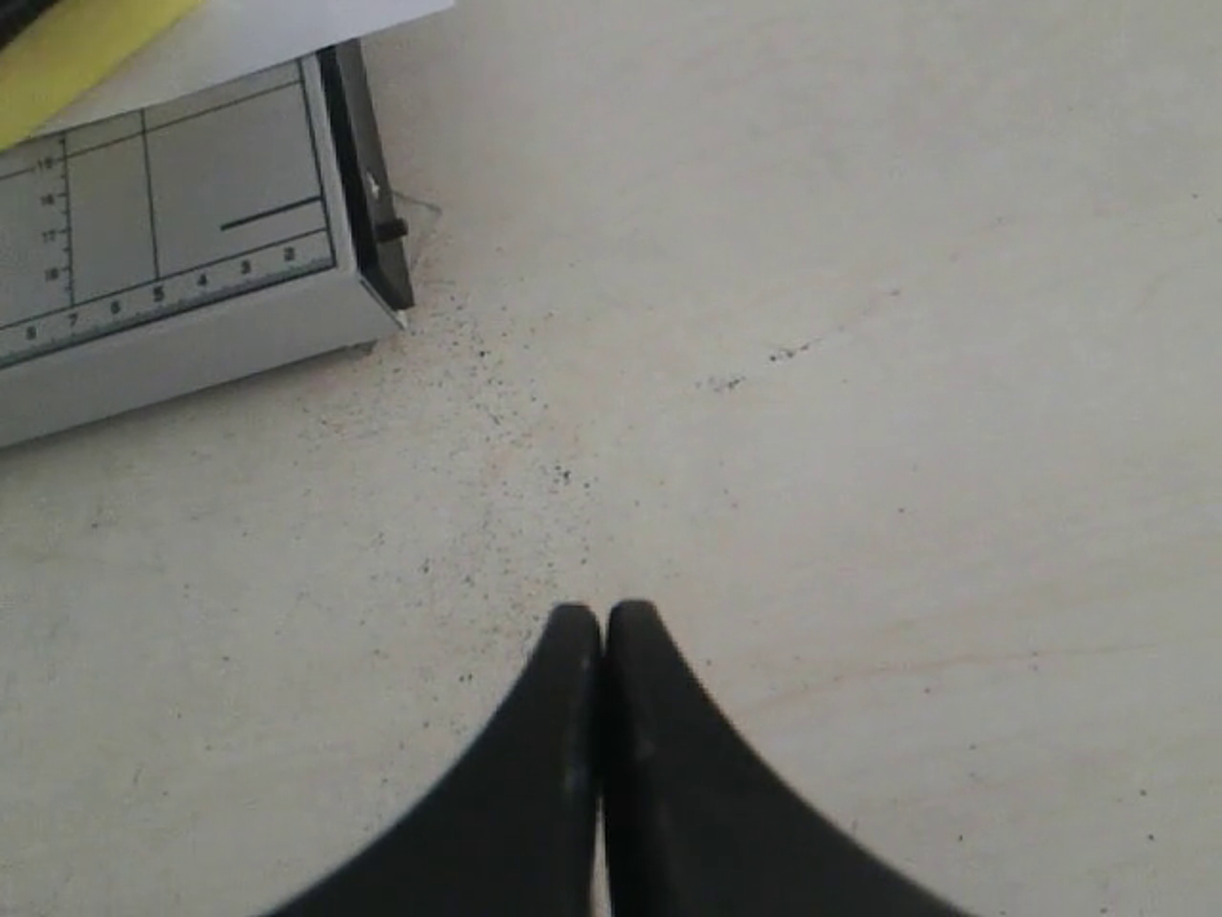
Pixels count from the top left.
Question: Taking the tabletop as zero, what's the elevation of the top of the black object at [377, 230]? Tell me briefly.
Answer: Its top is 0.036 meters up.

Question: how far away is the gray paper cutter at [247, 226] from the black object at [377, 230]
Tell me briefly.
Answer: The distance is about 0.028 meters.

